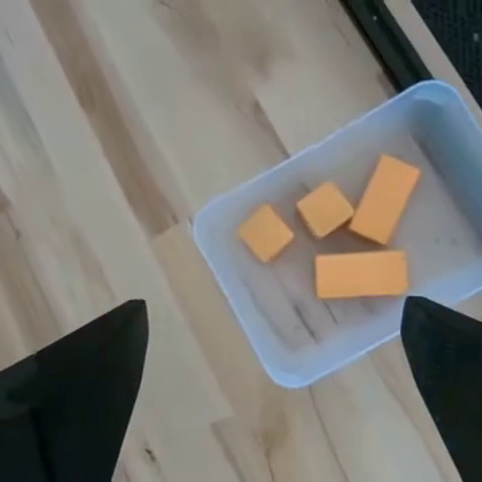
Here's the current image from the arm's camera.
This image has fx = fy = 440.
1. Dragging the orange block located at (394,180) to the right in the image: away from the centre or toward the centre?
Away from the centre.
2. Moving sideways, through which edge could the orange block located at (394,180) leave the frame after the shorter trip: left or right?
Right.
